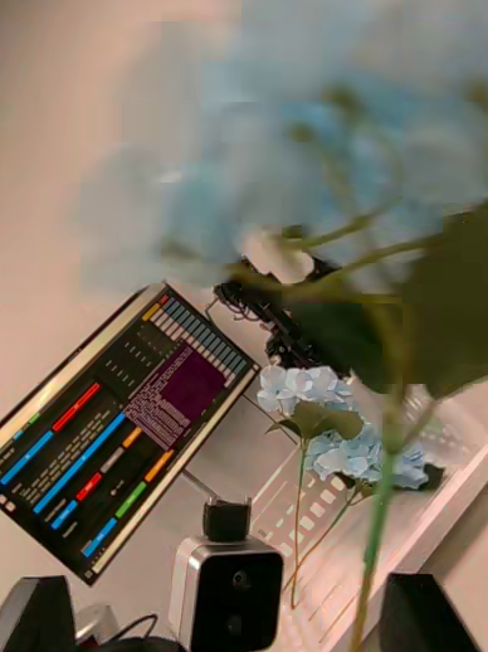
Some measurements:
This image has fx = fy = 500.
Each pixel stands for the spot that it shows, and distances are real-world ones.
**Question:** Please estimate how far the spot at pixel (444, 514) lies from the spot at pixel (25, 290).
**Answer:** roughly 214.9 cm

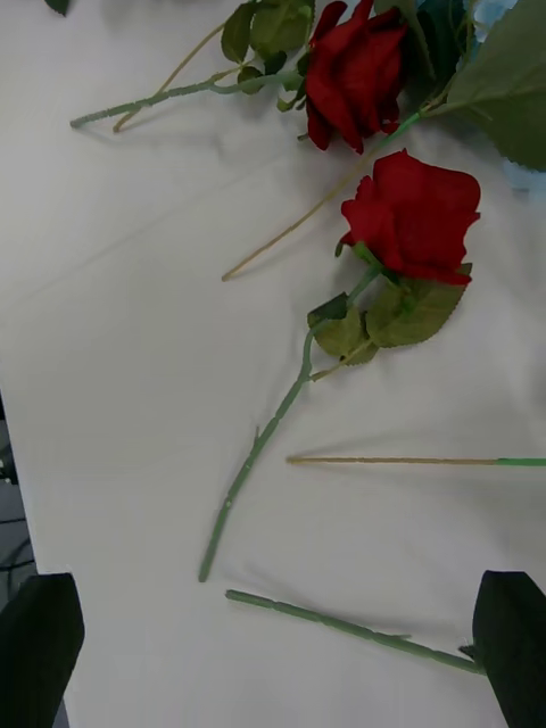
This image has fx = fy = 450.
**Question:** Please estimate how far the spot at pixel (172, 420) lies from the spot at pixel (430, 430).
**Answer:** roughly 18.5 cm

